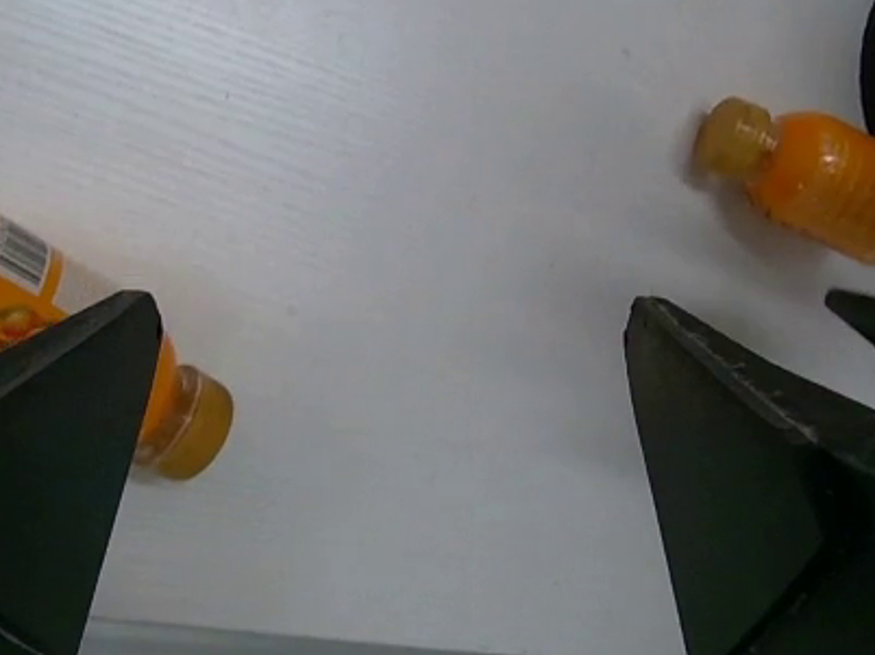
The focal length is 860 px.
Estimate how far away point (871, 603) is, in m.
0.07
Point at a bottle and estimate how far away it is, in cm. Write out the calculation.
Location: (819, 175)
Endpoints: (792, 226), (843, 123)
Apparent size = √((843 − 792)² + (226 − 123)²) = 115 px
True size ≈ 5.9 cm
Depth = focal length × true size / apparent size = 860 × 5.9 / 115 = 44.1 cm
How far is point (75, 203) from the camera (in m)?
0.32
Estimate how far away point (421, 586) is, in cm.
38.2
